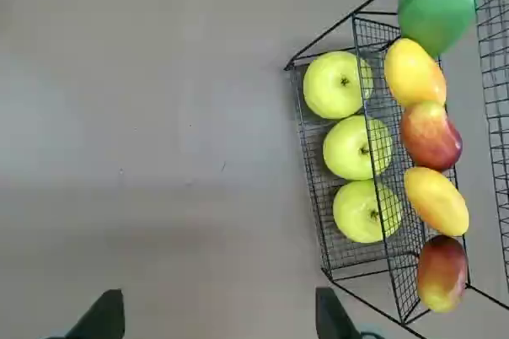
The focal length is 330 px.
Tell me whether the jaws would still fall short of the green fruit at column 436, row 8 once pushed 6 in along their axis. yes
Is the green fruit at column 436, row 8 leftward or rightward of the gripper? I'm going with right.
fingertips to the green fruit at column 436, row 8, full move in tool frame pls Go 8.4 in right, 8.2 in up and 8.3 in forward.
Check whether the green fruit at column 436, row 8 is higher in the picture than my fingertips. Yes.
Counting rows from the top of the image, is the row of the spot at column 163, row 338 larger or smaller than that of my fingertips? The row number is larger for the spot at column 163, row 338.
